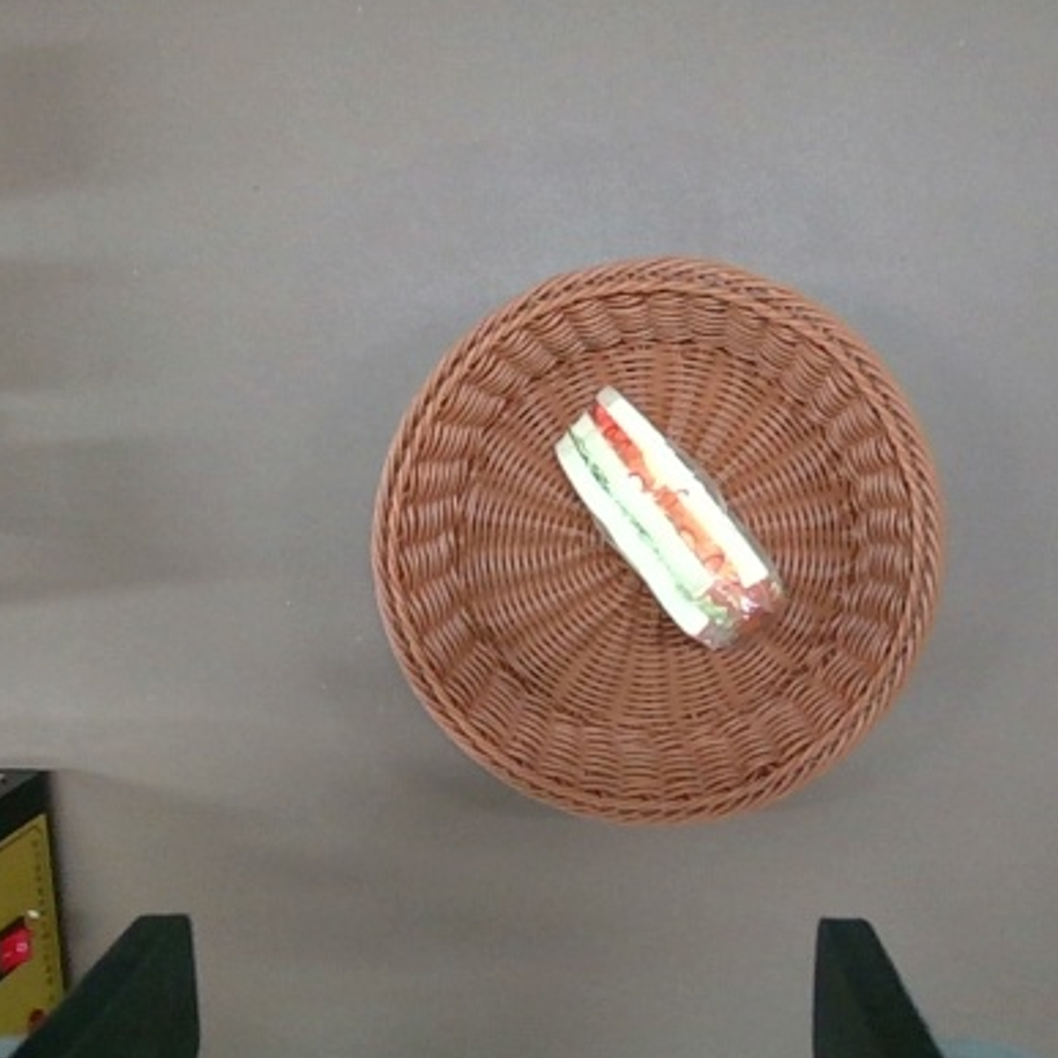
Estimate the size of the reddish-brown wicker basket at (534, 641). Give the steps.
Real span ≈ 29.1 cm
Edge pixels: (457, 742), (858, 342)
Span in pixels = √((858 - 457)² + (742 - 342)²) = 566 px
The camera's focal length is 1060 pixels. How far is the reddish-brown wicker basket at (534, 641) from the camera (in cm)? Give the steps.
Depth = focal length × real span / span in pixels = 1060 × 29.1 / 566 = 54.5 cm
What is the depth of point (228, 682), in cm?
62.2
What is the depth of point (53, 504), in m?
0.61
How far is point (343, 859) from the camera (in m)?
0.64
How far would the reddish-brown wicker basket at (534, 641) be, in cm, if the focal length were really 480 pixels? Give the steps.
Depth = focal length × real span / span in pixels = 480 × 29.1 / 566 = 24.7 cm
